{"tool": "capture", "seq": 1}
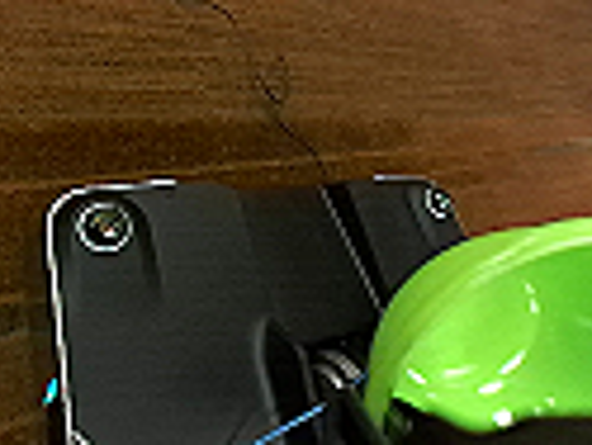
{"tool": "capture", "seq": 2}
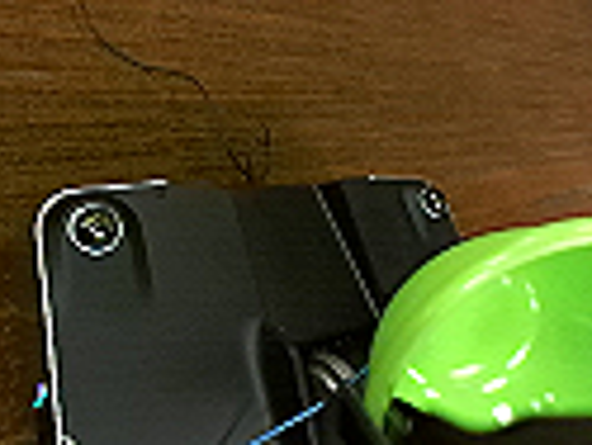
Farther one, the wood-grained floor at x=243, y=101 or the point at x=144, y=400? the wood-grained floor at x=243, y=101
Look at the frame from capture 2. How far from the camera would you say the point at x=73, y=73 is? 80.7 centimeters
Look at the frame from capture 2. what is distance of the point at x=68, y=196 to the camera 46.9 centimeters
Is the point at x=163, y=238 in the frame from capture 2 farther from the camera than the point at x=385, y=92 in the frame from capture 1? nope
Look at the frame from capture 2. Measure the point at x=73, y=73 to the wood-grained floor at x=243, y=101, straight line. 33.5 centimeters
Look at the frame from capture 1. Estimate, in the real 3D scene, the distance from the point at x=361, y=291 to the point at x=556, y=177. 137.2 centimeters
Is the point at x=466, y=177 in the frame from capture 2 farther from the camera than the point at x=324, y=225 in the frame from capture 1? yep
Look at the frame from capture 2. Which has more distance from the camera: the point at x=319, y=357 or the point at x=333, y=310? the point at x=333, y=310
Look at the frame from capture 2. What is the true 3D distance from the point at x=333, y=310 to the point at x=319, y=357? 12.5 centimeters
